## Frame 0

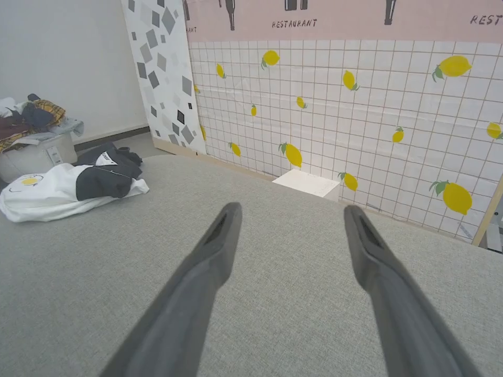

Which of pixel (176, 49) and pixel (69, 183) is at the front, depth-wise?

pixel (69, 183)

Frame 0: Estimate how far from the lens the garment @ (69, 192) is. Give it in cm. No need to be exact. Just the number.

43

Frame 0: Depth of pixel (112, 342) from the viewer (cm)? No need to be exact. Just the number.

24

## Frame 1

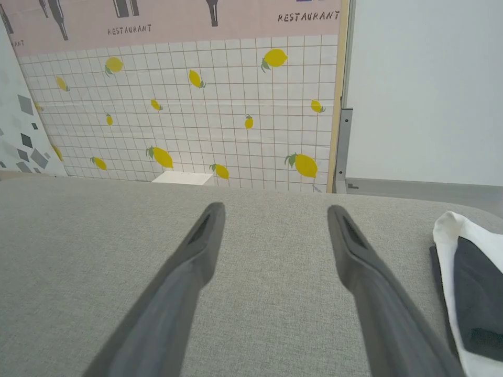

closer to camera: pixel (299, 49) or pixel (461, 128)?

pixel (299, 49)

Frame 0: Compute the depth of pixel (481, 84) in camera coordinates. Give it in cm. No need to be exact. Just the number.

54

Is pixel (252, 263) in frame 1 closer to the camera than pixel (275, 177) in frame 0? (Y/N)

Y.

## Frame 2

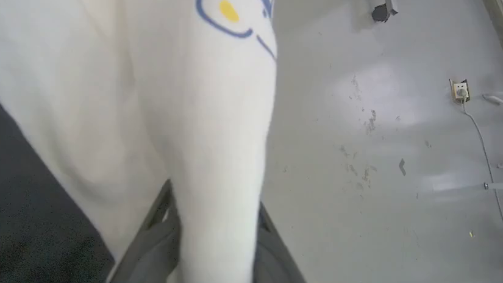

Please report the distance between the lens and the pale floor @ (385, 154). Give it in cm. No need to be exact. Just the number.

94

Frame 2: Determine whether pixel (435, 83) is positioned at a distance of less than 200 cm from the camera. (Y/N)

Y.

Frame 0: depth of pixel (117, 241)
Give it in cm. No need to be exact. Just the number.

37

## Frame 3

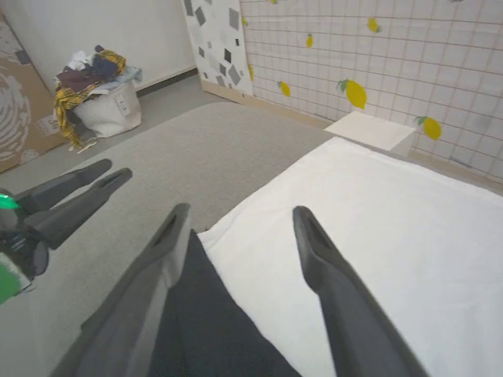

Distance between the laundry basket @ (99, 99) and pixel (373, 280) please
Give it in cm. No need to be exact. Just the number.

144

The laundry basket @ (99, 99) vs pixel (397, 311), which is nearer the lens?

pixel (397, 311)

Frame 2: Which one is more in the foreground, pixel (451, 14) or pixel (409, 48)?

pixel (409, 48)

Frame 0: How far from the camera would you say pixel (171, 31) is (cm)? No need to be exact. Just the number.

119

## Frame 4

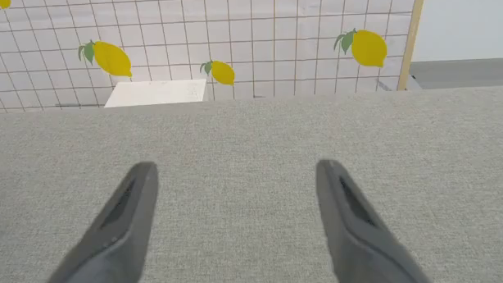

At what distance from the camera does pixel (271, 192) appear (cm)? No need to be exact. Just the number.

31

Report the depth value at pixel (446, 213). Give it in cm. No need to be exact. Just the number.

29

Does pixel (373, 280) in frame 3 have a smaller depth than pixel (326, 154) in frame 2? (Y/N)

Y.

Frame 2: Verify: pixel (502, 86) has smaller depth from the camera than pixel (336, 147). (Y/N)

N.

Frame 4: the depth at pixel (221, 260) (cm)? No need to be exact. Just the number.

26

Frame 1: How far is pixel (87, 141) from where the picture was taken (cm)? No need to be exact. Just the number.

112

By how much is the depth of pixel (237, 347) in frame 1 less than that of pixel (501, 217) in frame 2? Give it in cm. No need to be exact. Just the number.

116

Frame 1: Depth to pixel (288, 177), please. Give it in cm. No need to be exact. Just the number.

92

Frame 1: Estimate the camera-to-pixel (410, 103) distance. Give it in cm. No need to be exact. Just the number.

84

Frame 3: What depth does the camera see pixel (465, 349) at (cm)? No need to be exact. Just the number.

19

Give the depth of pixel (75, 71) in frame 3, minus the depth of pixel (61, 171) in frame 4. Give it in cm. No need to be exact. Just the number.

80

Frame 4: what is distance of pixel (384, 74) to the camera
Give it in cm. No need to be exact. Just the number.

93

